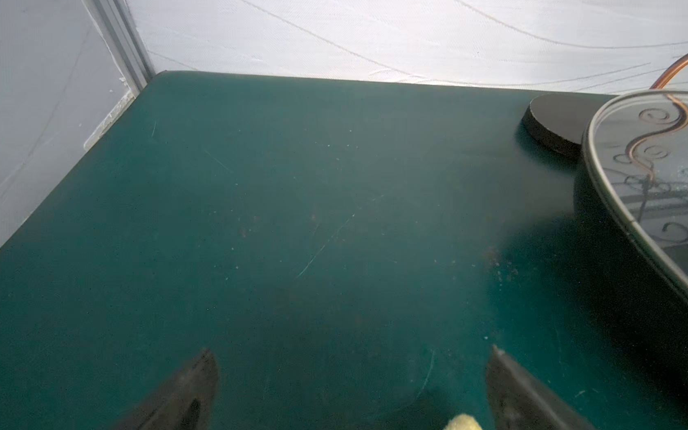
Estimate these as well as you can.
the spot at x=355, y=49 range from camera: 40.7 centimetres.
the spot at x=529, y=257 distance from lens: 23.4 centimetres.
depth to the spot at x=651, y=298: 14.0 centimetres.
